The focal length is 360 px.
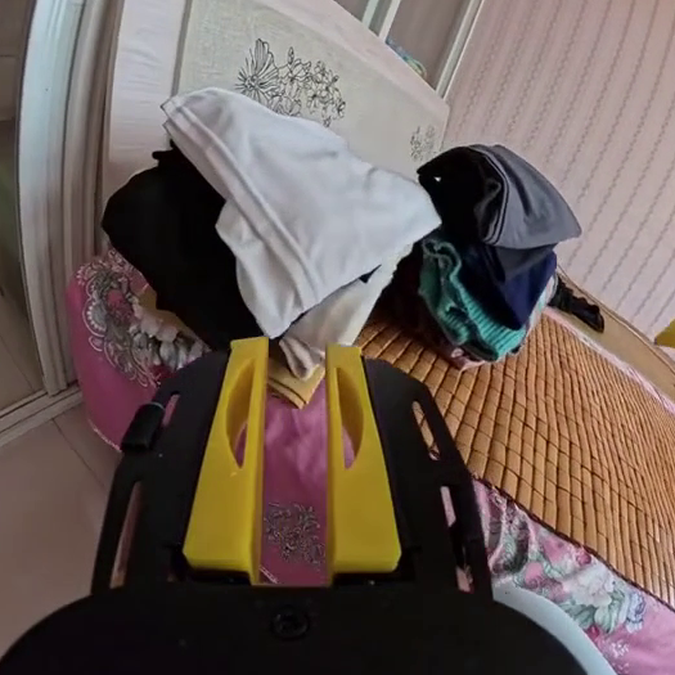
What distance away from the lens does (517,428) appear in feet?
1.837

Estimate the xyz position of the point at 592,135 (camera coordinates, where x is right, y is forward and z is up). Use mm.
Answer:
(1547, 1662, 1187)

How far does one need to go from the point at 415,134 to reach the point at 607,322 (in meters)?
1.324

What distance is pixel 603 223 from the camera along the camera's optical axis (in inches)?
71.67

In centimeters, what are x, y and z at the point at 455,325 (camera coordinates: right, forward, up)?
(19.8, 58.8, 1.9)

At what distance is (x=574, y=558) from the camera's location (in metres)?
0.382

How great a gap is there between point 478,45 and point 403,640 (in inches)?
105.27

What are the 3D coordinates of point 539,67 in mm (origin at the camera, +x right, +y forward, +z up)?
(1258, 1633, 1610)

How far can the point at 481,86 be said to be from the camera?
1854 mm

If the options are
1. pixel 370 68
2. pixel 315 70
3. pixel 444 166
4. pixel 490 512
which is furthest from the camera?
pixel 370 68

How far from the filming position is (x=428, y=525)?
6.7 centimetres

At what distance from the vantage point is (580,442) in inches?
23.46

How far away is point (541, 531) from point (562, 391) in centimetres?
42.7

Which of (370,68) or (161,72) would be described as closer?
(161,72)

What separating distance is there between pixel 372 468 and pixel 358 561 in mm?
22

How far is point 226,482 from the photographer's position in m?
0.072

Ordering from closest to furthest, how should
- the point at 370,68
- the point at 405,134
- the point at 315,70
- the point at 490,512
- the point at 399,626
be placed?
the point at 399,626 → the point at 490,512 → the point at 315,70 → the point at 370,68 → the point at 405,134

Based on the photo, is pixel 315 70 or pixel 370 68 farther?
pixel 370 68

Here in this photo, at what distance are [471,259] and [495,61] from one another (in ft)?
7.008

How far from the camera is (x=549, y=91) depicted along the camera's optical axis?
1675 millimetres

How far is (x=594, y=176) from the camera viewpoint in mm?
1749

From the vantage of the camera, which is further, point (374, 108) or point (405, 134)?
point (405, 134)

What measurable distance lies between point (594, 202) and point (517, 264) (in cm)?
192.7
